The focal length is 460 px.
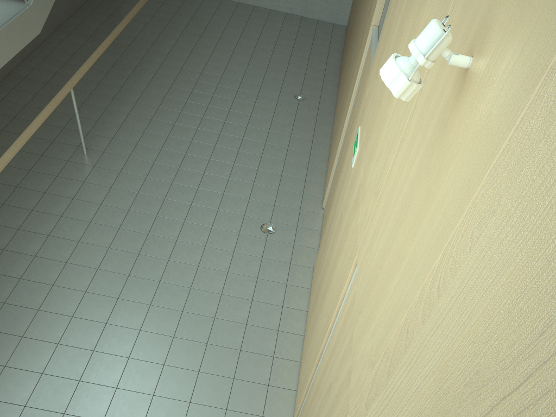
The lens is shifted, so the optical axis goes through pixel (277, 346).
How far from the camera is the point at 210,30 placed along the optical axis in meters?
8.30

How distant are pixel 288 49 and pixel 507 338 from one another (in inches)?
363

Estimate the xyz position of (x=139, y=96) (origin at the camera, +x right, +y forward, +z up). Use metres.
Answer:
(-2.01, 6.70, 3.63)

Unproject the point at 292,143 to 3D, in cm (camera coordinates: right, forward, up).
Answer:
(21, 657, 290)

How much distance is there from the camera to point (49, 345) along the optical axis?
163 inches

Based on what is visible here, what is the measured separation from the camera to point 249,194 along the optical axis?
5.78 m

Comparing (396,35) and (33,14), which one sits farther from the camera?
(33,14)

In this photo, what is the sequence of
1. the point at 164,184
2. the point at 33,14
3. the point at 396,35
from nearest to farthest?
the point at 396,35 < the point at 33,14 < the point at 164,184

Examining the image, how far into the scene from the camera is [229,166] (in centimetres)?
605

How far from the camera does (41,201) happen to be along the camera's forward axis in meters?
5.18

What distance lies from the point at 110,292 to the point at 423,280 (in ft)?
13.0

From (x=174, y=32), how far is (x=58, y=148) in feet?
12.7

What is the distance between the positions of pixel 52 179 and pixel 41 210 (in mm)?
556

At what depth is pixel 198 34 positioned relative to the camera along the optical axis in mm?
8129

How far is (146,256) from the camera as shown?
194 inches

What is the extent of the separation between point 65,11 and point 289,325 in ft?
23.5

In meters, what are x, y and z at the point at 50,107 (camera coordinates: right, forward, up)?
(-2.36, 4.78, 2.48)

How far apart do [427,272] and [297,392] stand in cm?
304

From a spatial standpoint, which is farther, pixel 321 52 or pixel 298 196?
pixel 321 52

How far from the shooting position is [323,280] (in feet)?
12.6

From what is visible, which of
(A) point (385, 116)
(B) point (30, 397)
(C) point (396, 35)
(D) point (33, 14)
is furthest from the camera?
(D) point (33, 14)

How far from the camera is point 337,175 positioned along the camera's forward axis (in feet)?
15.8

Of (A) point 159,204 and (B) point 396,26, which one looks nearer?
(B) point 396,26
